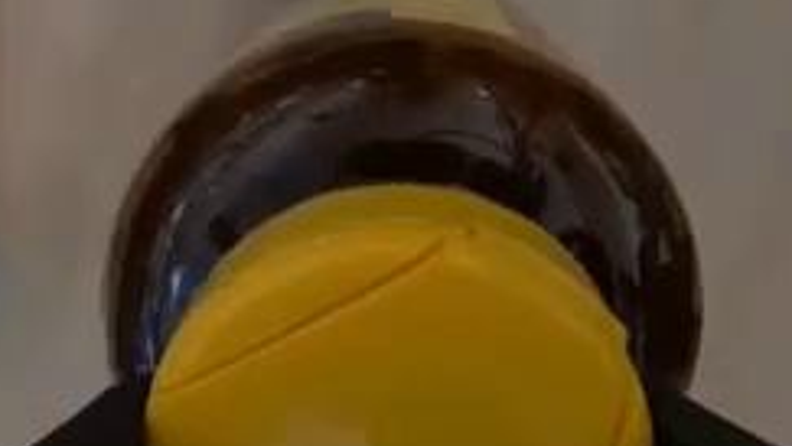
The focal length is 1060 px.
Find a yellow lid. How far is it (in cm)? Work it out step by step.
Position in the image: (399, 411)
Endpoints: (151, 432), (650, 432)
Span in pixels = 650 - 151 = 499 px
Physical span: about 4.2 cm
Depth = focal length * physical span / span in pixels = 1060 * 4.2 / 499 = 8.9 cm
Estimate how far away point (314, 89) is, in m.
0.110
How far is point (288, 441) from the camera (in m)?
0.090
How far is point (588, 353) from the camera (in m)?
0.085
